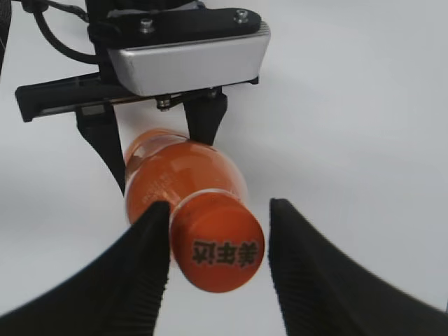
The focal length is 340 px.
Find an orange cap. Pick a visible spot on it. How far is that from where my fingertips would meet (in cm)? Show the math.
Where the fingertips would meet: pixel (222, 227), depth ≈ 12.1 cm
Orange cap: pixel (217, 234), depth ≈ 10.6 cm
Forward = object depth - fingertip depth = 10.6 - 12.1 = -1.5 cm
Right of the fingertips ≈ -0.1 cm
Down from the fingertips ≈ -0.1 cm
Total distance = √(forward² + right² + down²) = √((-1.5)² + (-0.1)² + (-0.1)²) = 1.5 cm
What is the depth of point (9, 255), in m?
0.306
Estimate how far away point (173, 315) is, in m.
0.345
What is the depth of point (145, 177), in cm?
15.3
